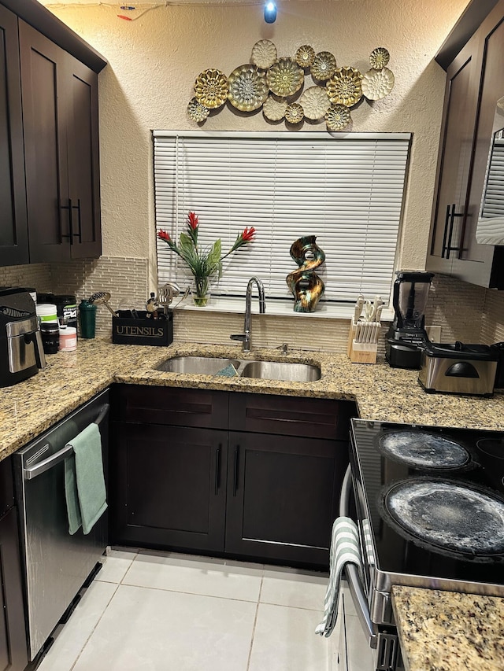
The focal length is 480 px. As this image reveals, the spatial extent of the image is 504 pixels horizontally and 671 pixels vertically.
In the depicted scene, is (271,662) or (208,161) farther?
(208,161)

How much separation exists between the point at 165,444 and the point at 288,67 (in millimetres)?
1954

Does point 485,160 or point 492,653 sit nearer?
point 492,653

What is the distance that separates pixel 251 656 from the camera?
1.78m

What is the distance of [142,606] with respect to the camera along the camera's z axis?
6.51ft

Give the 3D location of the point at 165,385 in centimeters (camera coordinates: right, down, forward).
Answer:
(-38, 22, 212)

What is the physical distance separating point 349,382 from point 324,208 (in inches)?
39.5

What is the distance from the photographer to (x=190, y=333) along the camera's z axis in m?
2.77

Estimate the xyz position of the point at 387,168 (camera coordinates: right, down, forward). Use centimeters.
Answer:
(71, -87, 250)

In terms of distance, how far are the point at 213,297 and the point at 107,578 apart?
1.51 meters

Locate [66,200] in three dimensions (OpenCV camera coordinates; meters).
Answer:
(-0.88, -0.65, 2.29)

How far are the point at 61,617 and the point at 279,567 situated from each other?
958mm

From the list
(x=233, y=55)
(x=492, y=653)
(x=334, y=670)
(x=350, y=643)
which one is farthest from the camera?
(x=233, y=55)

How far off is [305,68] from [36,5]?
1249 millimetres

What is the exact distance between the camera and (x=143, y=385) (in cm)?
214

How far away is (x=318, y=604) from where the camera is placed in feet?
6.65

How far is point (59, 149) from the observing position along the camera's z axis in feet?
7.24

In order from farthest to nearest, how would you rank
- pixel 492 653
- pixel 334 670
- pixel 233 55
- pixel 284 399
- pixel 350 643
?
pixel 233 55, pixel 284 399, pixel 334 670, pixel 350 643, pixel 492 653

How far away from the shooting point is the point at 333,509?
2123 millimetres

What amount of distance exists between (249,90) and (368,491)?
6.90 ft

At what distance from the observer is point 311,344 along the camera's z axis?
2686mm

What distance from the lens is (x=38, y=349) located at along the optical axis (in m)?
2.05

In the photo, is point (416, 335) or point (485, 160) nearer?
point (485, 160)
